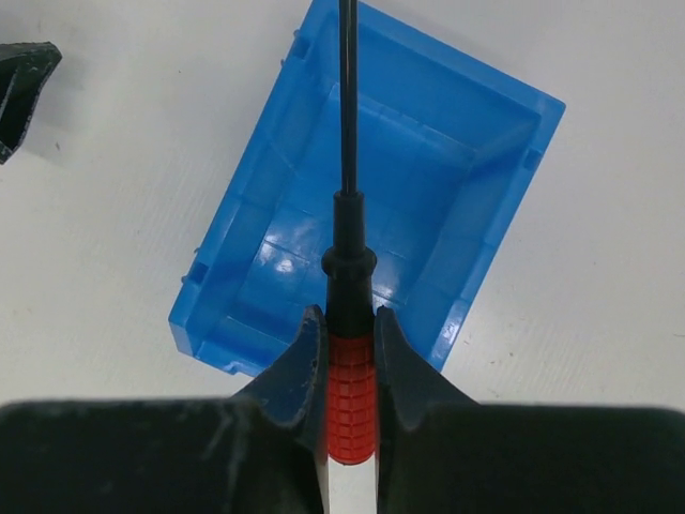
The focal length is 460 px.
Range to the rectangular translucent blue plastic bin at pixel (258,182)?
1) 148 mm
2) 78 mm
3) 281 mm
3
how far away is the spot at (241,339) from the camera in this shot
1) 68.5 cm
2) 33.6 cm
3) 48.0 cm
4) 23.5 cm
2
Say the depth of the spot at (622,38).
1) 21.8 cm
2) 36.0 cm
2
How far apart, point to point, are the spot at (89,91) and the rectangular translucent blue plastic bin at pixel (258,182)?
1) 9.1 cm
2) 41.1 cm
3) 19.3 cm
3
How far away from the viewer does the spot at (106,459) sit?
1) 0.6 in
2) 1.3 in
2
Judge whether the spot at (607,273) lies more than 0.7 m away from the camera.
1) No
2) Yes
1
